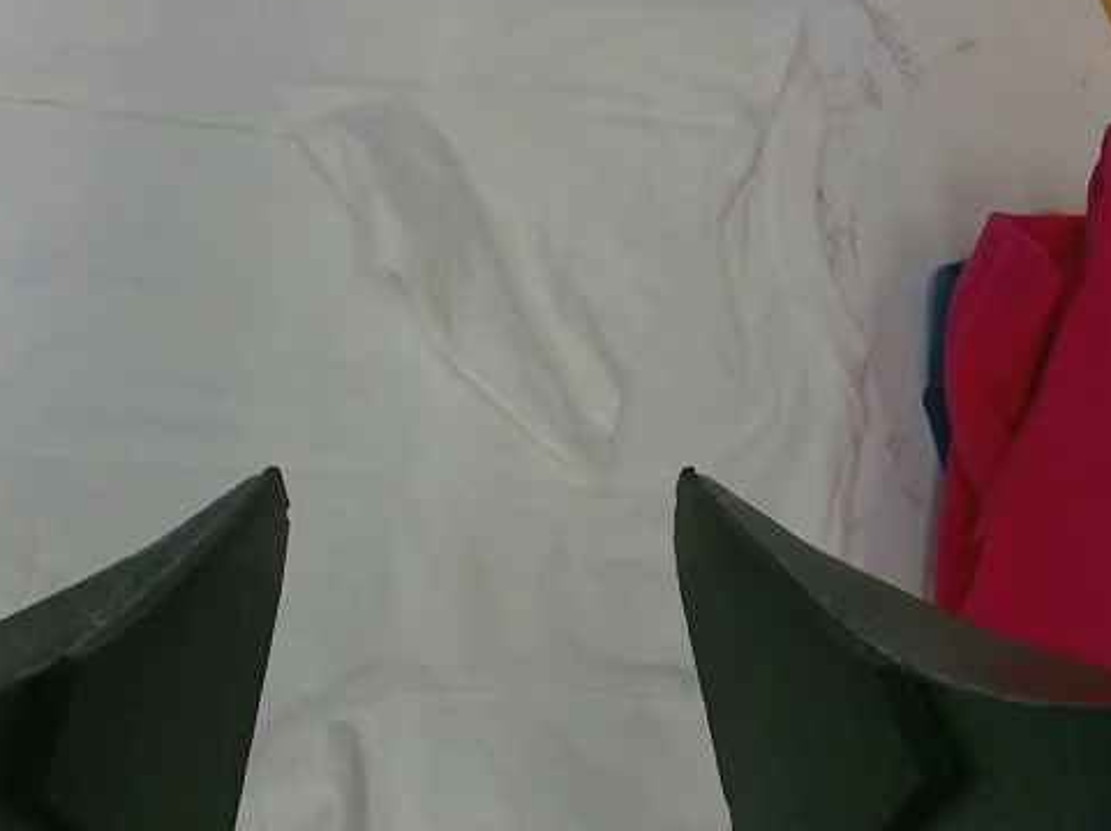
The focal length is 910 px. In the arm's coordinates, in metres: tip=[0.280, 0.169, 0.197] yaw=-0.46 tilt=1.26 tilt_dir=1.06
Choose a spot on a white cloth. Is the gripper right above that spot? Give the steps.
White cloth: at (45, 317)
Going straight down, the gripper lands at: (394, 629)
Gap right in the picture ≈ -0.133 m
Gap up in the picture ≈ 0.108 m
Picture right, in the arm's axes = (cos(yaw), sin(yaw)) = (cos(-0.46), sin(-0.46)) = (0.896, -0.444)
Picture up, in the arm's axes = (-sin(yaw), cos(yaw)) = (0.444, 0.896)
Move = gap right * picture right + gap up * picture up = -0.133 * (0.896, -0.444) + 0.108 * (0.444, 0.896) = (-0.071, 0.156) m
Target = tip + move = (0.280, 0.169) + (-0.071, 0.156) = (0.209, 0.325) m
Distance to move = sqrt((-0.071)^2 + 0.156^2) = 0.171 m
Lined up (within 0.02 m)? 0.171 >= 0.02, so no
